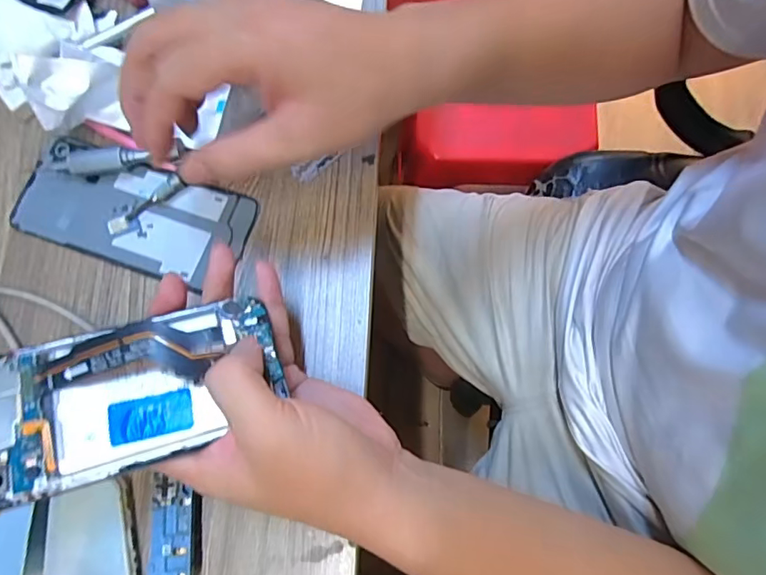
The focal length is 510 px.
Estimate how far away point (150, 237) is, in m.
0.33
